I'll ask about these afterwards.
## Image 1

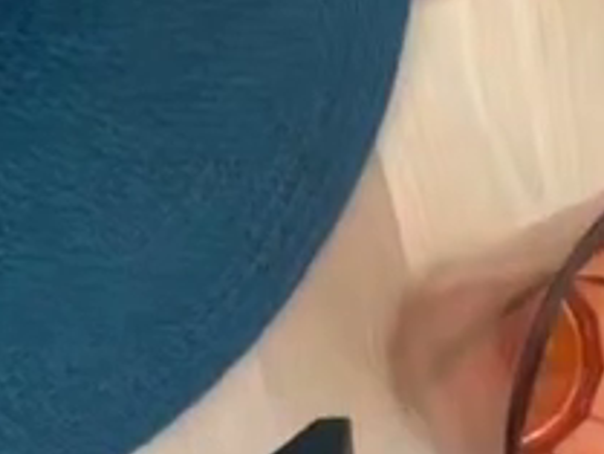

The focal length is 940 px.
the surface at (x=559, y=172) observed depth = 0.289 m
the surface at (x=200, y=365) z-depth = 0.275 m
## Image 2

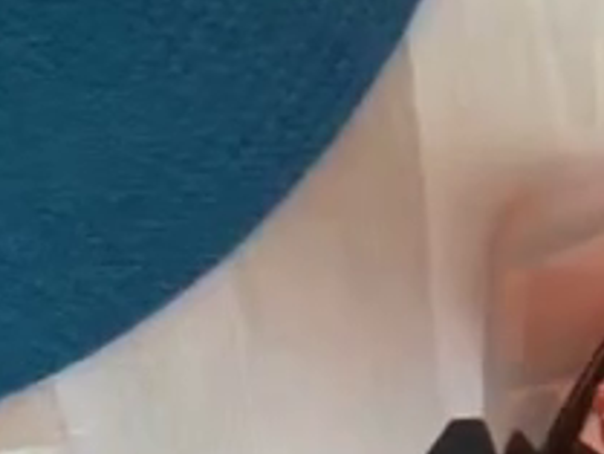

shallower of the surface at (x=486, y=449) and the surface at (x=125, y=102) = the surface at (x=486, y=449)
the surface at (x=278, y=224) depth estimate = 0.237 m
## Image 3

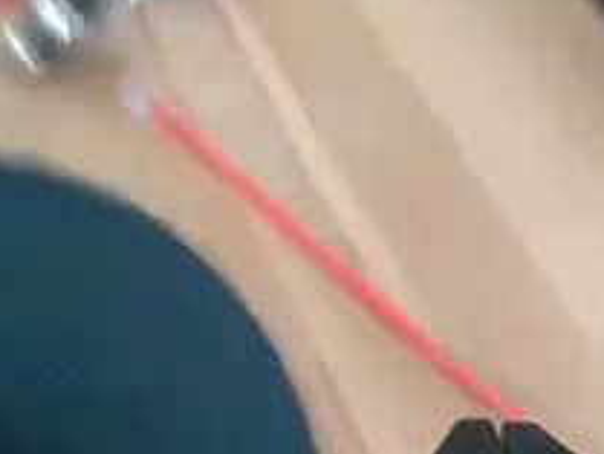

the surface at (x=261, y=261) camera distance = 0.400 m
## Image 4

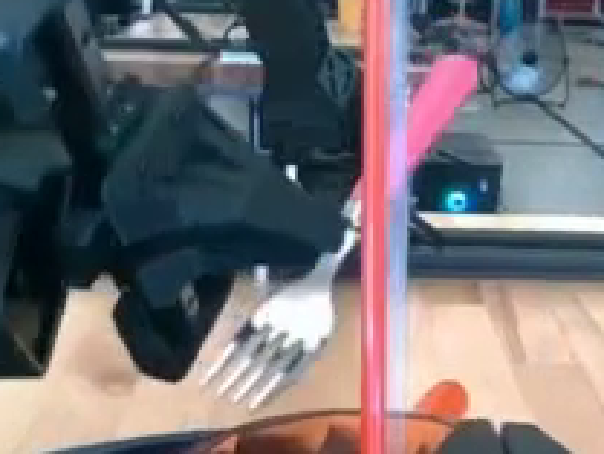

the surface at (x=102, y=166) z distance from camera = 0.329 m
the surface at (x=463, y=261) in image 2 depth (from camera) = 0.244 m
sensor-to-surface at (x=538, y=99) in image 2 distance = 0.241 m
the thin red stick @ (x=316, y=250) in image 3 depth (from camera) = 0.400 m
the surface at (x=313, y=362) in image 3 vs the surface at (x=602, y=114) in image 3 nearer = the surface at (x=313, y=362) in image 3
